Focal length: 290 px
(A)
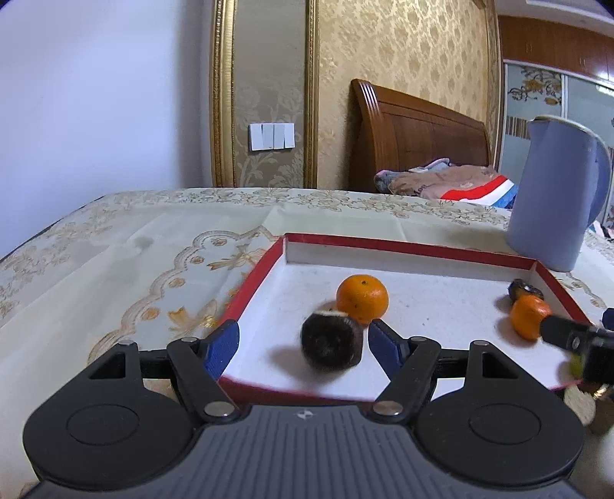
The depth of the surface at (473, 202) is 1057 millimeters.
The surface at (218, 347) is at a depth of 108 millimeters.
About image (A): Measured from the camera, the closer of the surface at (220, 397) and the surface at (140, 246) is the surface at (220, 397).
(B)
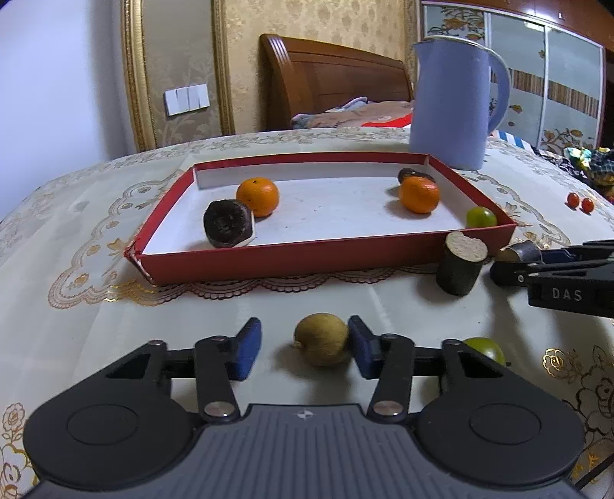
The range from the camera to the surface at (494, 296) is 183 millimeters.
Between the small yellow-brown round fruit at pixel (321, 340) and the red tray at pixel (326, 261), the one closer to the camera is the small yellow-brown round fruit.
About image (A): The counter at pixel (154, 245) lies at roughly 352 millimeters from the camera.
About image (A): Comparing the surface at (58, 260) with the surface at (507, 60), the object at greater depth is the surface at (507, 60).
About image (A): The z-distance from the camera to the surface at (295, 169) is 1007 millimeters.
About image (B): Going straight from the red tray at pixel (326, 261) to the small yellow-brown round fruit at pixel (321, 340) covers 78 millimeters.
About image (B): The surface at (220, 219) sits 219 millimeters from the camera.
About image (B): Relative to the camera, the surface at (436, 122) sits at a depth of 404 millimeters.
